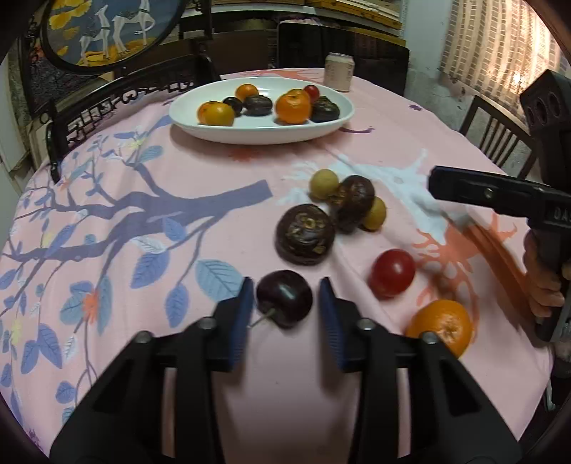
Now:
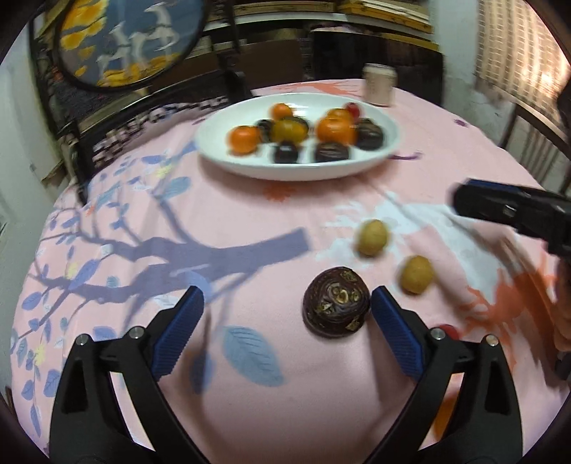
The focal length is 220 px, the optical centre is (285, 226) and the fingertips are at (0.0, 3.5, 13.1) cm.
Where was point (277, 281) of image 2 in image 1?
[245, 220]
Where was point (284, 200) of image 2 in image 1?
[249, 161]
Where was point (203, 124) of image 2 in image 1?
[173, 102]
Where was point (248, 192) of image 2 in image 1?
[216, 156]
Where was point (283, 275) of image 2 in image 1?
[250, 215]
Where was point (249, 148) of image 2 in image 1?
[217, 119]
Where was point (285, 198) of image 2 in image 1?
[249, 159]
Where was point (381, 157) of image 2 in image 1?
[333, 124]
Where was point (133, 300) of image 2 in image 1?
[111, 247]
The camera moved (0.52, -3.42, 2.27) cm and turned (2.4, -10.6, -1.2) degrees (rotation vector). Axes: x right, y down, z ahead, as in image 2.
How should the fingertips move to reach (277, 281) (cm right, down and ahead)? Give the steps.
Match in image 1: (245, 220)
Lens distortion: small
Corrected for the turn = (245, 220) rotated by (-2.4, 10.6, 1.2) degrees = (286, 229)
Parallax in y = 229 - 281 = -52 px
Pixels from centre = 229 - 226 = 3 px
Depth = (focal length * move down - pixels from centre * move ahead) / parallax = (220 * (-3.42) - 3 * 2.27) / (-52) = (-752.4 - 6.81) / (-52) = -759.21 / (-52) = 14.6 cm
Right of the camera: about -0.5 cm
Down from the camera: about 3.8 cm
From the fingertips = (right, down, depth) - fingertips = (-0.5, 3.8, 14.6) - (0.0, 3.5, 13.1) = (-0.5, 0.3, 1.5) cm
Between the fingers? maybe
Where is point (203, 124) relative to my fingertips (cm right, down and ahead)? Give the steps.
Match in image 1: (173, 102)
Lens distortion: too large to triangulate
Depth: about 25.9 cm
Right of the camera: about -11.1 cm
Down from the camera: about -13.8 cm
From the fingertips = (right, down, depth) - fingertips = (-11.1, -13.8, 25.9) - (0.0, 3.5, 13.1) = (-11.1, -17.3, 12.8) cm
Between the fingers? no
